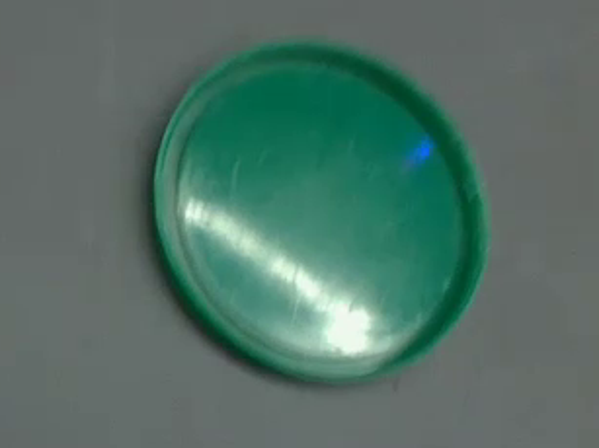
A gripper closing on the green lid at 320,211 needs an opening of about 8 cm.
Seen from the camera, the green lid at 320,211 lies at a depth of 29 cm.
